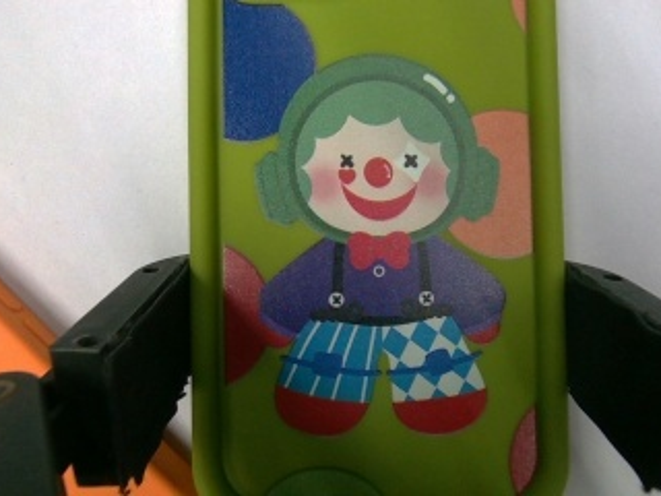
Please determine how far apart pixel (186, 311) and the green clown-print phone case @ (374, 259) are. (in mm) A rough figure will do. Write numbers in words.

thirty-four millimetres

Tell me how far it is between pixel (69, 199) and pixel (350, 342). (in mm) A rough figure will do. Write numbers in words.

seventy-two millimetres

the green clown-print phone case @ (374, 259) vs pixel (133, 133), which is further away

pixel (133, 133)

